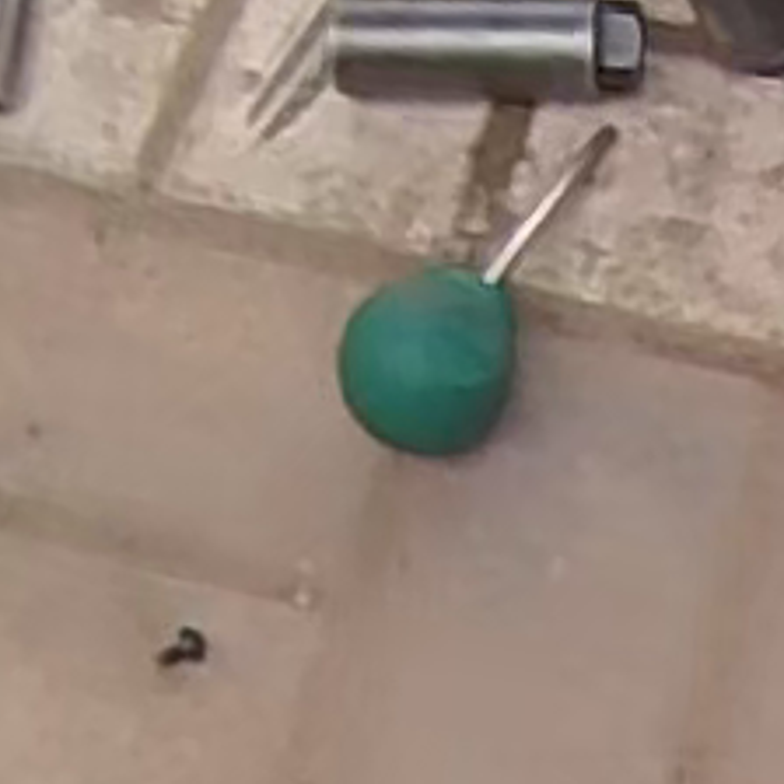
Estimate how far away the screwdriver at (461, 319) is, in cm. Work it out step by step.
Edges: (603, 125), (469, 453)
Real span parallel to the image plane ≈ 9.9 cm
Span in pixels = √((603 - 469)² + (453 - 125)²) = 354 px
Focal length ≈ 2080 px
Depth = focal length × real span / span in pixels = 2080 × 9.9 / 354 = 58.2 cm
